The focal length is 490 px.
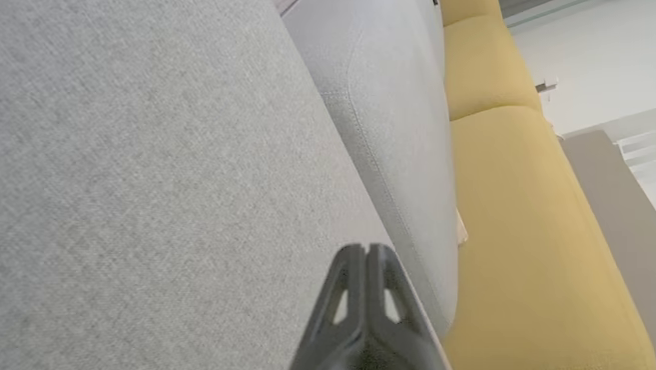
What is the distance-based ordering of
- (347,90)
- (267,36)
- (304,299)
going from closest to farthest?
(304,299) → (267,36) → (347,90)

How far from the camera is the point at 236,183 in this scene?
253 millimetres

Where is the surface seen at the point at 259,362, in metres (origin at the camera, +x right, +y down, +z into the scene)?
(-0.032, 0.084, 0.227)

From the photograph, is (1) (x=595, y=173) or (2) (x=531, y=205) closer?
(2) (x=531, y=205)

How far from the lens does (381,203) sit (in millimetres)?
728

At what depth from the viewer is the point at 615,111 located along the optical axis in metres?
1.934

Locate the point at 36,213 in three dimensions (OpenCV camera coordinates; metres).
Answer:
(-0.090, 0.009, 0.156)

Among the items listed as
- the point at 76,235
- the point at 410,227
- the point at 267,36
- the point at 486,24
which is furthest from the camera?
the point at 486,24

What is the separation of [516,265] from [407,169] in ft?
1.419

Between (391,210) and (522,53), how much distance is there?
2.540 m

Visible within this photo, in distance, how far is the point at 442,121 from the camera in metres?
1.253

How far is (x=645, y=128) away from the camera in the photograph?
6.132 feet

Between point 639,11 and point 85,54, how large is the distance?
323.3 cm

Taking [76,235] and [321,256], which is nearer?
[76,235]

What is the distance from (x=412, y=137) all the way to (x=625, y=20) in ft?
8.219

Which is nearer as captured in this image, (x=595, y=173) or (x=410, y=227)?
(x=410, y=227)

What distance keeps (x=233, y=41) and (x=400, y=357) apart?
266mm

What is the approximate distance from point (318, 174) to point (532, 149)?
3.993ft

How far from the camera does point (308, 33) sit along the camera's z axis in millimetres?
841

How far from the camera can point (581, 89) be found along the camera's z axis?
7.236 ft

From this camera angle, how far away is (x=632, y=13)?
2692 millimetres

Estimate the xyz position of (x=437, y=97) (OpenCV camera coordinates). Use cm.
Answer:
(29.7, -23.6, 131.6)

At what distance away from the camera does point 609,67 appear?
2268 millimetres
